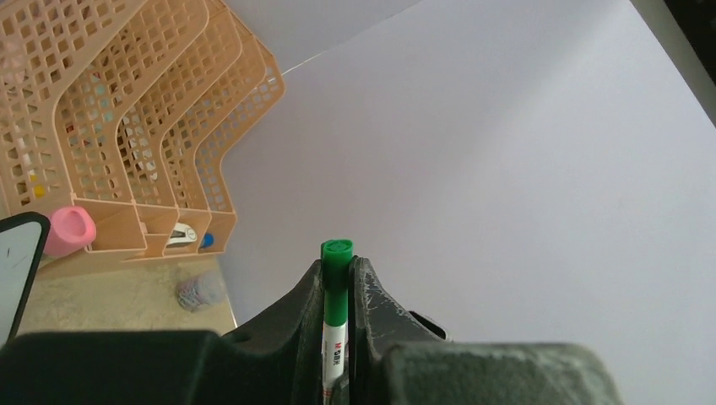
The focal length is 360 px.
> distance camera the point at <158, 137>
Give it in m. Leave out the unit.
0.561
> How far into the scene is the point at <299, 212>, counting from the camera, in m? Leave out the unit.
0.753
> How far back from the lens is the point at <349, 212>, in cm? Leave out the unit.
72.9
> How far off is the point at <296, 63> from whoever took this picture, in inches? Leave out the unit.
30.4
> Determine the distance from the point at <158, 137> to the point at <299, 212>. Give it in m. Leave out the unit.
0.294
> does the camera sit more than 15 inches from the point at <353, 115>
yes
